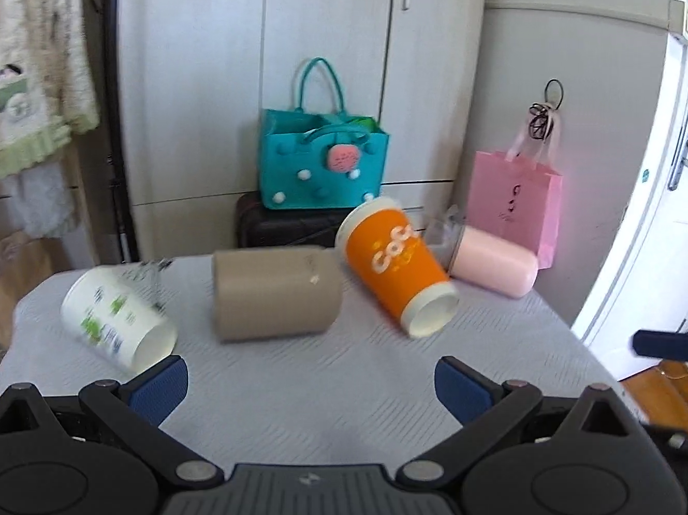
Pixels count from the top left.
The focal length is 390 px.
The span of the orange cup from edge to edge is 70 millimetres.
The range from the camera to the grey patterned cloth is 297 millimetres.
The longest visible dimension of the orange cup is 152 millimetres.
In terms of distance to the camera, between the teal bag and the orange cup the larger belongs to the teal bag.
